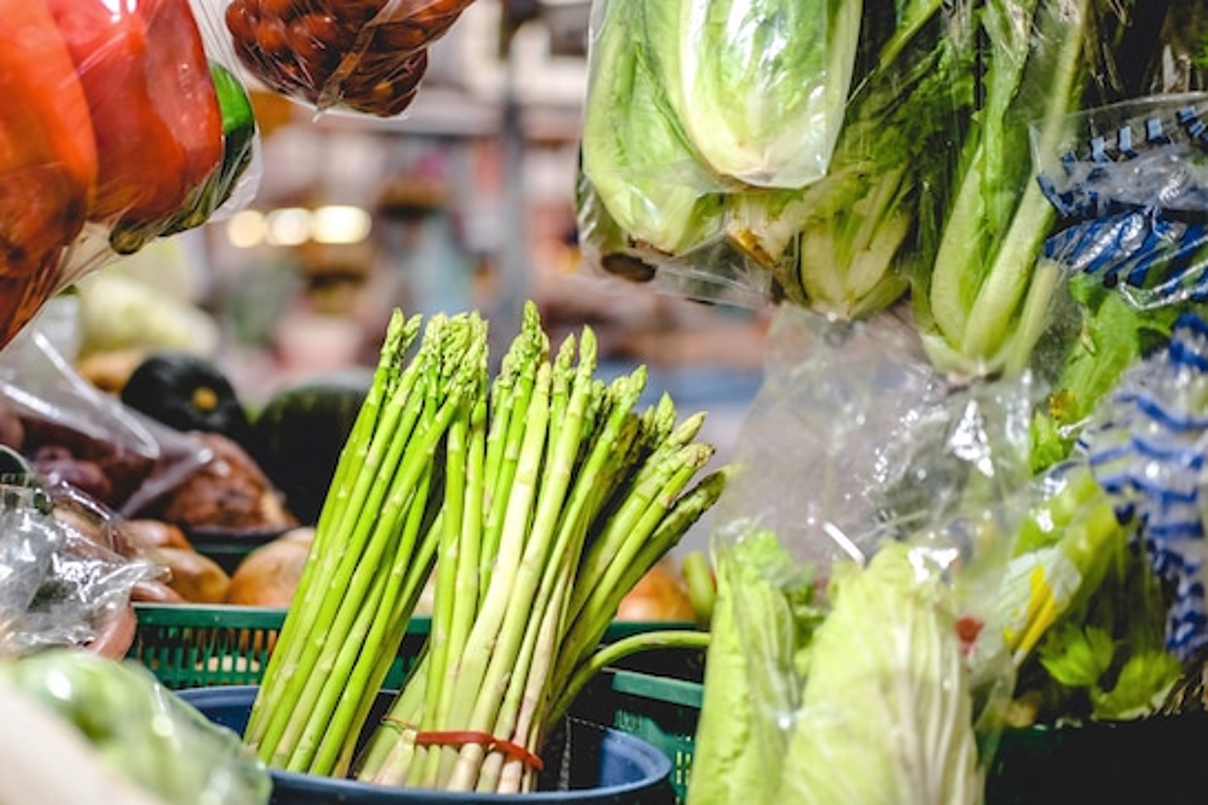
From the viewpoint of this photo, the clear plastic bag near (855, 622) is 42 in away.
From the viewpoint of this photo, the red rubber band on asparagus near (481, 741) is 47 in away.
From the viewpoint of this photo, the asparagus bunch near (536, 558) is 49 in away.
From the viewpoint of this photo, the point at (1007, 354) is 53 in away.
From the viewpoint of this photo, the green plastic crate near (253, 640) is 58 in away.
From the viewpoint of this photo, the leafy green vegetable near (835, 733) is 40 in away.
